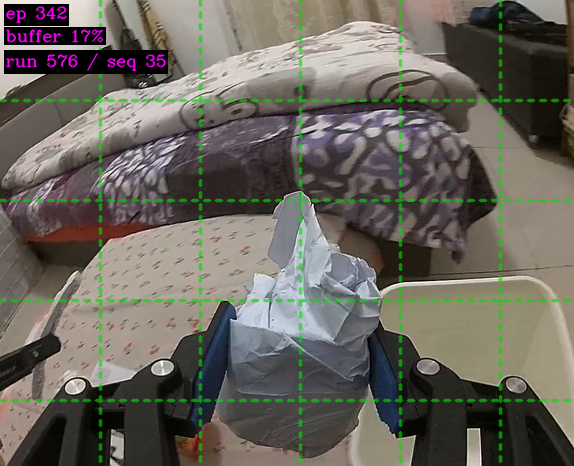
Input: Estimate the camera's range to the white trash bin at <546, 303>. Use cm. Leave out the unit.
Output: 24.5
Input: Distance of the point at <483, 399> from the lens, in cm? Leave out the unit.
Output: 6.3
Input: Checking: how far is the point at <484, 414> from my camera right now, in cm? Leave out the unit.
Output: 5.9
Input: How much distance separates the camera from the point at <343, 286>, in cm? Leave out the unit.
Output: 9.8
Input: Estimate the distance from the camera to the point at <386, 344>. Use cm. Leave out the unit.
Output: 9.2
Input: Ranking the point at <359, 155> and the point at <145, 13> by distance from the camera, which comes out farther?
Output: point at <145, 13>
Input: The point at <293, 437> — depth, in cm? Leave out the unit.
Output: 9.6
